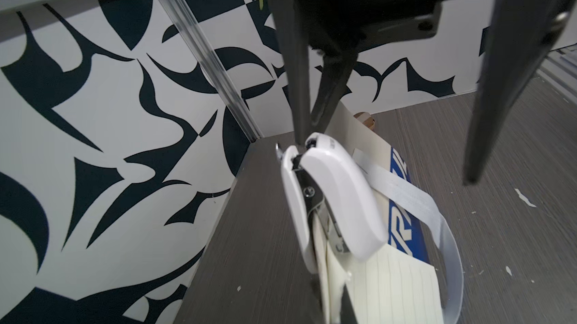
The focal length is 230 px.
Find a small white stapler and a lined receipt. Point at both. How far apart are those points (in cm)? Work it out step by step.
Small white stapler: at (326, 161), depth: about 9.0 cm
Lined receipt: at (392, 284), depth: about 13.2 cm
Gap in the image plane: about 7.7 cm
Depth gap = 13.2 - 9.0 = 4.2 cm
Distance = sqrt(gap in the image plane^2 + depth gap^2) = sqrt(7.7^2 + 4.2^2) = 8.8 cm
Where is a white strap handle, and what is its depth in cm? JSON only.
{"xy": [417, 202], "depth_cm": 17.5}
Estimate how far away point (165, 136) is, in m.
0.44
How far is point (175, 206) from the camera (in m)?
0.44
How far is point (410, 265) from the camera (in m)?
0.15
